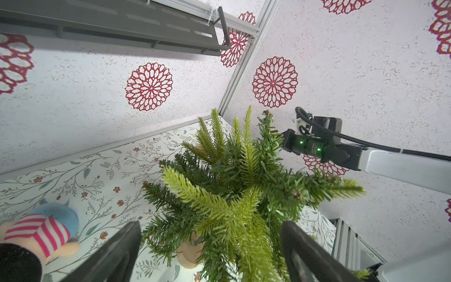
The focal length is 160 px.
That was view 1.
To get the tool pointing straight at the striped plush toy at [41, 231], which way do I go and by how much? left by 0.302 m and down by 0.170 m
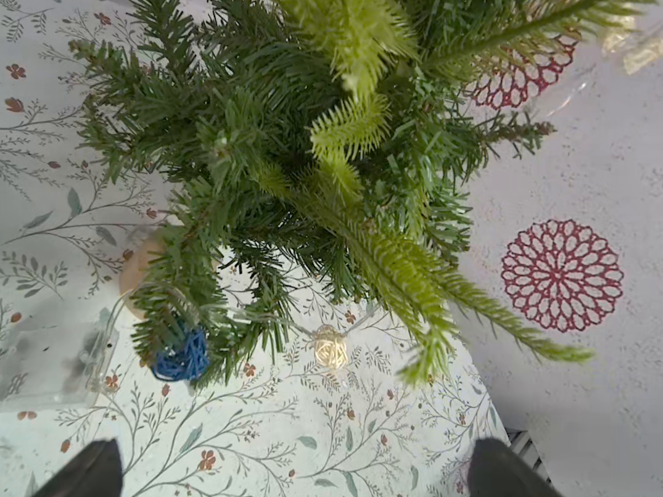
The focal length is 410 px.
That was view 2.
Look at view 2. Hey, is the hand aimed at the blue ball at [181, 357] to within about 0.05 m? no
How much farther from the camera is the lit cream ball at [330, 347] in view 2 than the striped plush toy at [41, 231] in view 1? 0.198 m
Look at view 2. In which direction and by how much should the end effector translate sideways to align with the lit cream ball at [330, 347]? right by 0.027 m
